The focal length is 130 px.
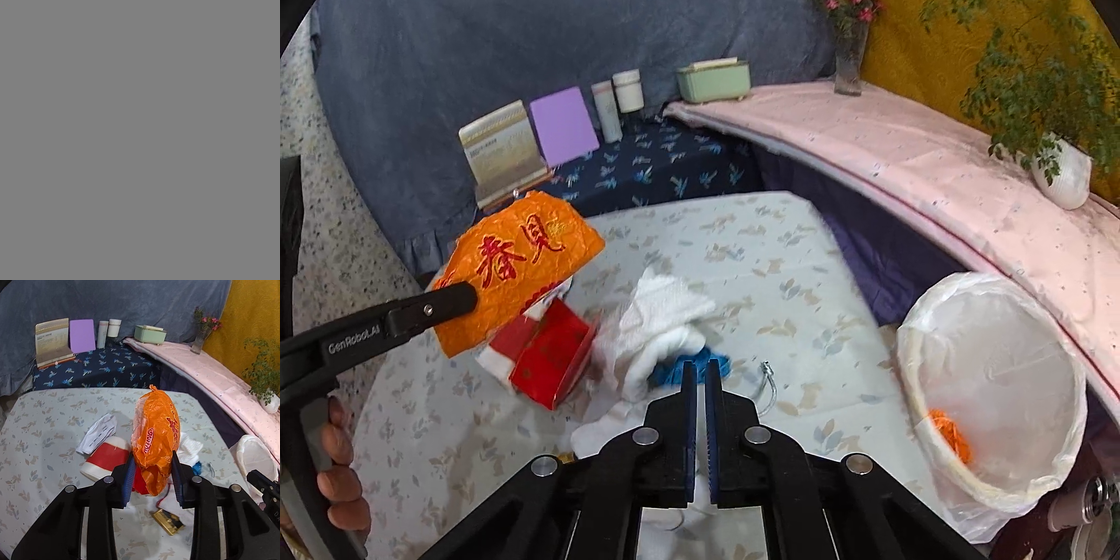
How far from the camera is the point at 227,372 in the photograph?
2.781 feet

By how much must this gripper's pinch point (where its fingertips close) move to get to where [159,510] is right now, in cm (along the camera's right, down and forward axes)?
(1.9, 12.3, 5.9)

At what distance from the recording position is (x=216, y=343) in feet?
2.999

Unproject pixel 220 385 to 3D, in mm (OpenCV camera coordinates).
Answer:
(421, -185, 586)

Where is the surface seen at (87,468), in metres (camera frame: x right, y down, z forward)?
(-0.090, 0.081, 0.201)

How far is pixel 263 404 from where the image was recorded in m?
0.566

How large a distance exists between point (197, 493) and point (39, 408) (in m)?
0.421

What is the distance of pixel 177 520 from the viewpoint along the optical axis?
0.177 m

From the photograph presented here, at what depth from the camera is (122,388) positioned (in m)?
0.434

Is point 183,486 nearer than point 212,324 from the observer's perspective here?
Yes

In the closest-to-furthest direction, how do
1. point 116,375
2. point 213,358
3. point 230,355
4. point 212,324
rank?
1. point 116,375
2. point 212,324
3. point 230,355
4. point 213,358

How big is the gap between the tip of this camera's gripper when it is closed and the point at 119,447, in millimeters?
114

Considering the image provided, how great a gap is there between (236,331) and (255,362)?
1.395 feet

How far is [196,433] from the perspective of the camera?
1.148 feet

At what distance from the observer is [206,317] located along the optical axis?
28.73 inches

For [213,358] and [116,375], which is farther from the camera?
[213,358]

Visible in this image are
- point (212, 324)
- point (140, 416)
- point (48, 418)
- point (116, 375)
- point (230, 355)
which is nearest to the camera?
point (140, 416)

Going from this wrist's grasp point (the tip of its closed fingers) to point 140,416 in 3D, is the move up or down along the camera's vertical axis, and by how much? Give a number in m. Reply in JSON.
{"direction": "up", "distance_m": 0.038}

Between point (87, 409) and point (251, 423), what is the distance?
0.597 m

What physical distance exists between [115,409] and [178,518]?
29.9 cm

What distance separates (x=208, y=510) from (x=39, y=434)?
350mm

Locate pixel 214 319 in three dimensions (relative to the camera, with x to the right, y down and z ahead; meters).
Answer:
(0.576, -0.814, 0.701)

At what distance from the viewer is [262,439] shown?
35.6 centimetres

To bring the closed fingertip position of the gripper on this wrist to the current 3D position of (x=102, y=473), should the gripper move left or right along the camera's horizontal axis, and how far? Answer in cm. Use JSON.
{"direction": "left", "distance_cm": 7.2}

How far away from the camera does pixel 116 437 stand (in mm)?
241

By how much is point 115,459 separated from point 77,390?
286mm
